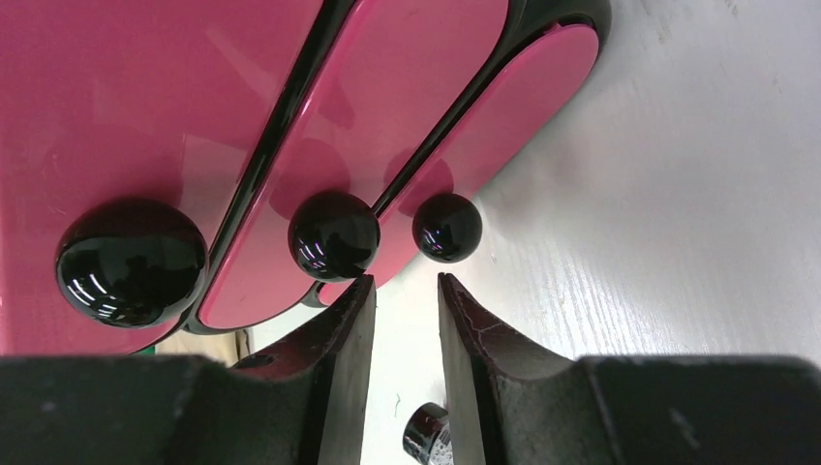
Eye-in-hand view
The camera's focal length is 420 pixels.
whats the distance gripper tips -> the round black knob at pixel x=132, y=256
approx. 8.4 cm
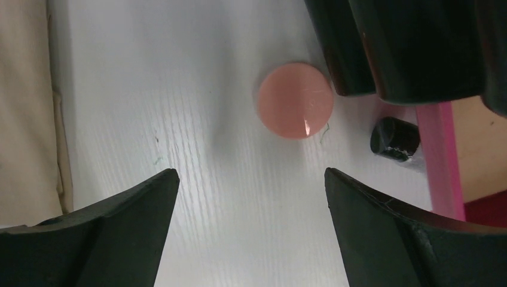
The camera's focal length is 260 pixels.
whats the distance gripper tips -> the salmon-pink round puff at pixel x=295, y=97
approx. 6.9 cm
